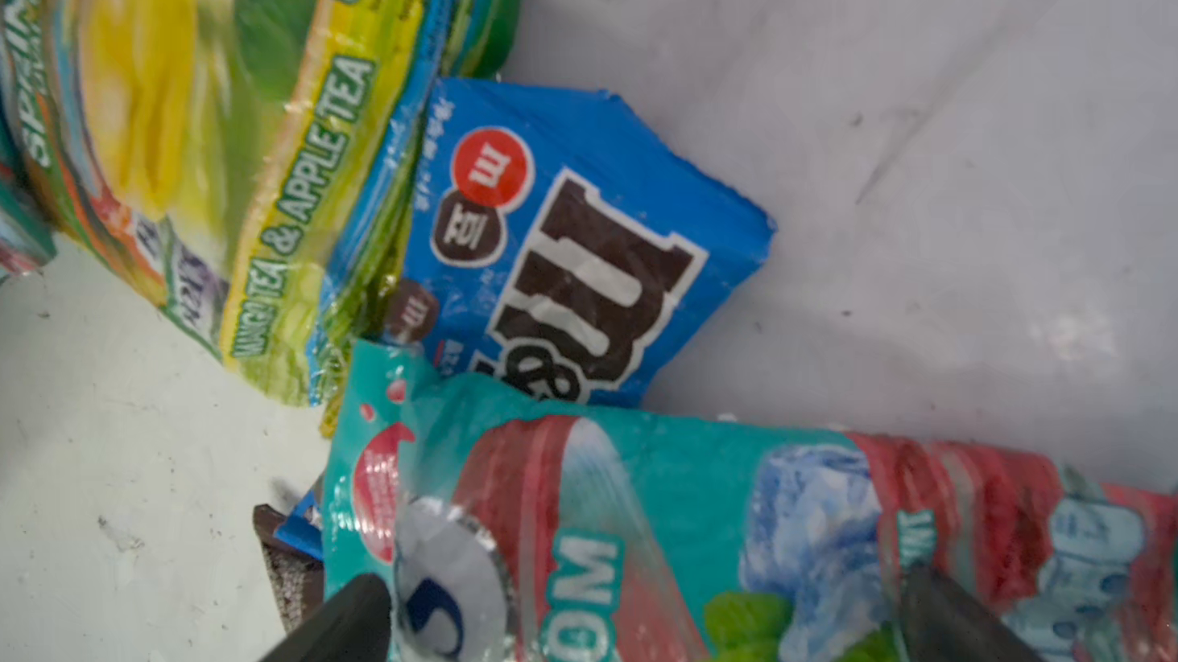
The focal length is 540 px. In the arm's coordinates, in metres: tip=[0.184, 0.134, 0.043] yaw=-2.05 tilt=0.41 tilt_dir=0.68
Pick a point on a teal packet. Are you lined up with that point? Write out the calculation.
Teal packet: pixel (639, 572)
Spot straight below the gripper: (632, 595)
Gap right in the picture ≈ 0.003 m
Gap up in the picture ≈ 0.011 m
Picture right, in the arm's axes = (cos(yaw), sin(yaw)) = (cos(-2.05), sin(-2.05)) = (-0.461, -0.887)
Picture up, in the arm's axes = (-sin(yaw), cos(yaw)) = (0.887, -0.461)
Move = gap right · picture right + gap up · picture up = 0.003 · (-0.461, -0.887) + 0.011 · (0.887, -0.461) = (0.008, -0.008) m
Target = tip + move = (0.184, 0.134) + (0.008, -0.008) = (0.192, 0.126) m
Length of the move = √(0.008² + (-0.008)²) = 0.011 m
Lined up (within 0.02 m)? 0.011 < 0.02, so yes
